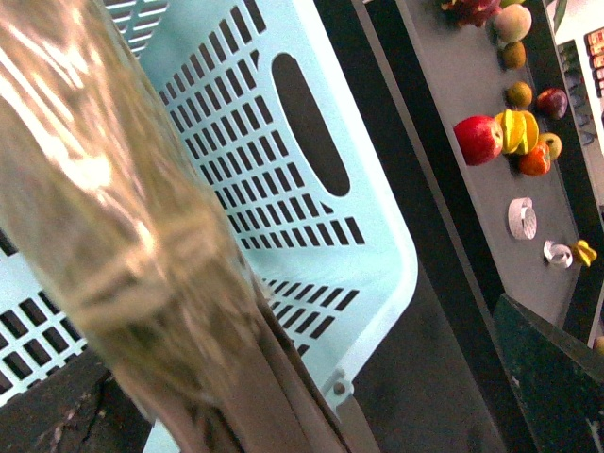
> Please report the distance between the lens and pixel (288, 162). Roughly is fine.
Approximately 30 cm.
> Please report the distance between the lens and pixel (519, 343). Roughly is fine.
Approximately 9 cm.
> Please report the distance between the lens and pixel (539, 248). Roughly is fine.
Approximately 100 cm.
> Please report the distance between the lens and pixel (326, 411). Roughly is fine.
Approximately 7 cm.
